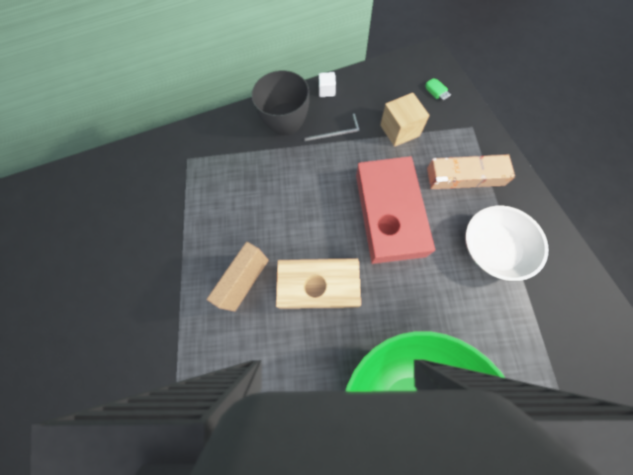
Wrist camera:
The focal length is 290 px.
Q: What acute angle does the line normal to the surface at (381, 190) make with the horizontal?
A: approximately 90°
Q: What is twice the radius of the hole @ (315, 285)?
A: approximately 2.6 cm
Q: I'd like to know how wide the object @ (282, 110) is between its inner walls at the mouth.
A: approximately 7.3 cm
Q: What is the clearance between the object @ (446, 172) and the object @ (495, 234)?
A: approximately 3.9 cm
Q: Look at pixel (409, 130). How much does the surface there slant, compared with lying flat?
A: approximately 90°
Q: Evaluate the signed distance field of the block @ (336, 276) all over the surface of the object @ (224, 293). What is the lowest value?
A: approximately 1.7 cm
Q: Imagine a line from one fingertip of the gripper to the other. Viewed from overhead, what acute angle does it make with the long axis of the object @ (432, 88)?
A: approximately 56°
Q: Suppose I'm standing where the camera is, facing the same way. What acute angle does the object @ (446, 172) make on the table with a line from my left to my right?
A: approximately 2°
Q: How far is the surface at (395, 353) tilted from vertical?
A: approximately 38°
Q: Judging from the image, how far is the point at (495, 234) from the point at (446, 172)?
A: approximately 9.6 cm
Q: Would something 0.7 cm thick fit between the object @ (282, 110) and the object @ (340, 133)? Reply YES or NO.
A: YES
